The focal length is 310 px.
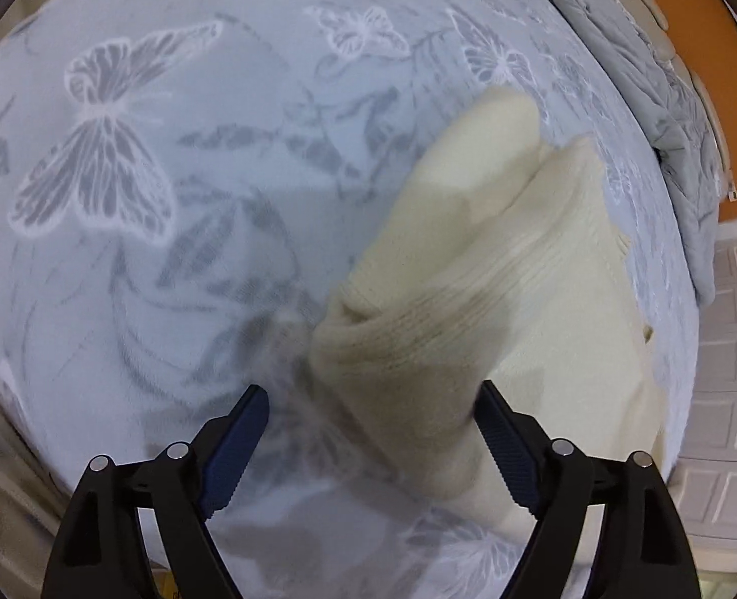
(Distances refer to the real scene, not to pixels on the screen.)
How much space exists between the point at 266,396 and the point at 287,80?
138 mm

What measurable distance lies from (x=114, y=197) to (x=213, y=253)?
0.05 meters

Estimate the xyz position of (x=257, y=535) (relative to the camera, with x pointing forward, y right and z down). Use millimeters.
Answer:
(97, -47, 99)

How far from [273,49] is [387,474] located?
21.2cm

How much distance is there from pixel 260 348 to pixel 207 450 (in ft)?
0.15

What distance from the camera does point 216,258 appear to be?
10.2 cm

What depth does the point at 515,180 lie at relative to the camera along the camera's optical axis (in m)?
0.13

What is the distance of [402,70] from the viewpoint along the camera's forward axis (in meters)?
0.14

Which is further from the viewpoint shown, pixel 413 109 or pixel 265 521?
pixel 413 109

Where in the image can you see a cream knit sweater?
[536, 296]

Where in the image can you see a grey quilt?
[672,115]

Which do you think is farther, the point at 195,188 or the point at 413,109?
the point at 413,109

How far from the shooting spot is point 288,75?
0.12 m

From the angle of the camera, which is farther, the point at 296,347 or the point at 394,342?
the point at 296,347

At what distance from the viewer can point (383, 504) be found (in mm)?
121

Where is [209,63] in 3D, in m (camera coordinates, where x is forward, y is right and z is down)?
(0.101, -0.075, -0.112)

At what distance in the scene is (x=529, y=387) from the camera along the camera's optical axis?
14.7cm

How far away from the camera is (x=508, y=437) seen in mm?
82

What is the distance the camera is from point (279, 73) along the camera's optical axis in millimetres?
115
